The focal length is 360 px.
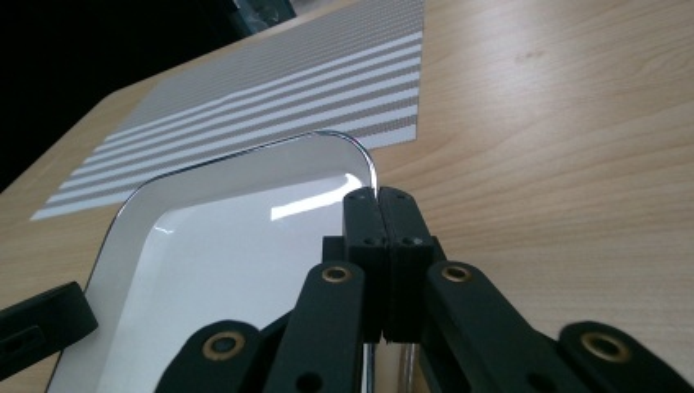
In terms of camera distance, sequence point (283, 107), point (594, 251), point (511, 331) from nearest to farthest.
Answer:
point (511, 331)
point (594, 251)
point (283, 107)

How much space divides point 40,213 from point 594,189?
525mm

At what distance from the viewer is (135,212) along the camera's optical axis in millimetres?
189

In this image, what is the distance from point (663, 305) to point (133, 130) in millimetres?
547

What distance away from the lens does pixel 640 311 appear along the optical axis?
0.116m

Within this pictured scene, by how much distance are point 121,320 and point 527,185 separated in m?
0.205

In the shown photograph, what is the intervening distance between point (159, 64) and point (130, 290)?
1.386 metres

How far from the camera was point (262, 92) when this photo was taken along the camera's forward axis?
1.236 feet

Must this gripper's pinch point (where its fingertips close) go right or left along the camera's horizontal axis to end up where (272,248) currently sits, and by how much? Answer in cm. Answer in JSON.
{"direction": "left", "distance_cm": 4.4}

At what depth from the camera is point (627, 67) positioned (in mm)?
188

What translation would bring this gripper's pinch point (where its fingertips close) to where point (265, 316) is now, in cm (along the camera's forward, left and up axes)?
(3.0, 4.1, -4.2)

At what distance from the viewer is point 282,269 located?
16.0cm

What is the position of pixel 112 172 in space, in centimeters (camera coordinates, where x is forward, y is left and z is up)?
(40.0, 26.5, 2.6)

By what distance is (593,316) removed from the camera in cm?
12.1

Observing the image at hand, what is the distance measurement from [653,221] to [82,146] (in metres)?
0.649

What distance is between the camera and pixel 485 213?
165mm

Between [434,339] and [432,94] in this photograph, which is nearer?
[434,339]

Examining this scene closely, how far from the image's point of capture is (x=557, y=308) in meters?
0.127

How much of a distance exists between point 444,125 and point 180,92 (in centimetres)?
42.1

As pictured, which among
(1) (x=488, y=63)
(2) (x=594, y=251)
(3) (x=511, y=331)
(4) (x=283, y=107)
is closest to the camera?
(3) (x=511, y=331)

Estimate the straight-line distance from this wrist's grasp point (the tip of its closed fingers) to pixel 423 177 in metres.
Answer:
0.092

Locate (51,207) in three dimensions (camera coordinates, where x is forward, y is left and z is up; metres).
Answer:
(0.408, 0.340, -0.013)

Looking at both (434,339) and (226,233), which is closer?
(434,339)

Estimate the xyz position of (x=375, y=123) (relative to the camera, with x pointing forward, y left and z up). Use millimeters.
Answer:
(250, -21, 51)

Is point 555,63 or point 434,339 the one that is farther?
point 555,63

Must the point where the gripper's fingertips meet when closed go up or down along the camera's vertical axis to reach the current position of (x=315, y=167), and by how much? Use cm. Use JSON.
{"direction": "up", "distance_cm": 2.1}

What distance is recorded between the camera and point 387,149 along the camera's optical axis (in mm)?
226
